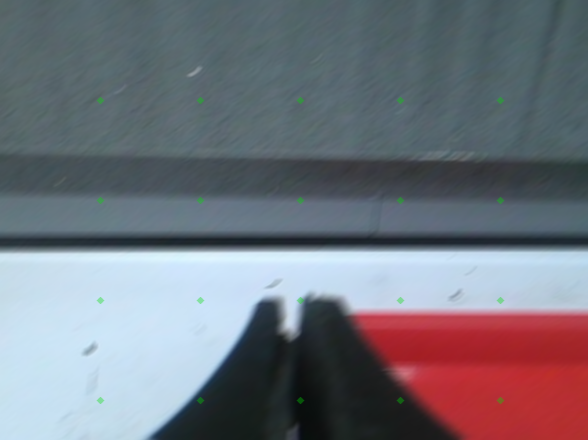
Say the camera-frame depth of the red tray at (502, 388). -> ~17.8 inches.
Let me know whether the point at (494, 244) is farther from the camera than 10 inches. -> Yes.
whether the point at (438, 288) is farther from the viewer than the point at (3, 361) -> Yes.
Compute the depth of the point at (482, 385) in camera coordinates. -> ~17.8 inches.
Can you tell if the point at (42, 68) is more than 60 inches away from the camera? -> No.
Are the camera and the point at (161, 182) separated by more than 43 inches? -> No.
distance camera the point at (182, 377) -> ~17.9 inches.
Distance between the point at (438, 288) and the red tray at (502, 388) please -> ~4.2 inches.
